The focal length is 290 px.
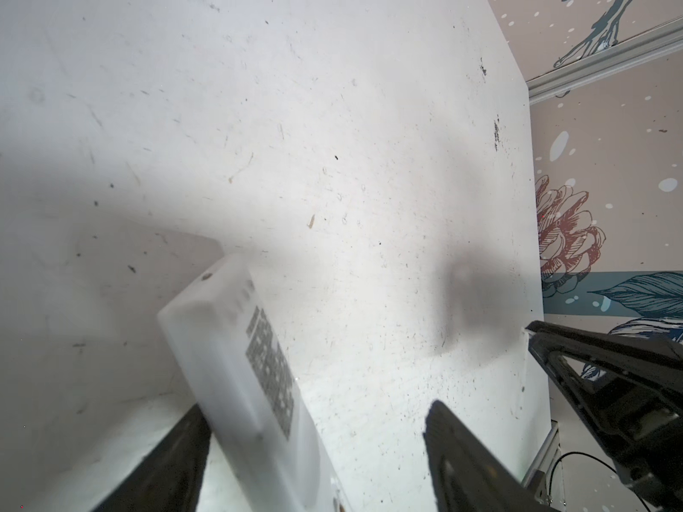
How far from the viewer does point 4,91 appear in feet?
0.24

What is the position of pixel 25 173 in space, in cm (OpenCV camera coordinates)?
(-9.3, -2.3, 7.6)

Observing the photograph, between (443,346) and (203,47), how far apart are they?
277 mm

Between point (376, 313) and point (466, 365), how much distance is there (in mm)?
172

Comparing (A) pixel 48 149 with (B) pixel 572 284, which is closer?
(A) pixel 48 149

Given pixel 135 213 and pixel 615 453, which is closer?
pixel 135 213

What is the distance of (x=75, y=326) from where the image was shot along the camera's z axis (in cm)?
8.4

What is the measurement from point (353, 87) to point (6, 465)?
0.755 ft

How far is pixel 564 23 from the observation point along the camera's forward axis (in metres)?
0.59

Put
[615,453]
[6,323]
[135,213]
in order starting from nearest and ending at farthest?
[6,323], [135,213], [615,453]

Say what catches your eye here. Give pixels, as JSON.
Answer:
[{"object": "remote", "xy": [259, 389]}]

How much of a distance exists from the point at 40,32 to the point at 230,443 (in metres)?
0.13

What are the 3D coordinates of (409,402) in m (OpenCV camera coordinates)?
(0.051, 0.106, 0.230)

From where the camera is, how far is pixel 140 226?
98 mm

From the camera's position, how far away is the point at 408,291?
0.24 m

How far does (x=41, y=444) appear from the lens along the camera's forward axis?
0.08 meters

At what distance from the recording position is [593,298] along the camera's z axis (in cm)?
65.4

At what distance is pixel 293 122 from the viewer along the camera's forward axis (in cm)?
15.6
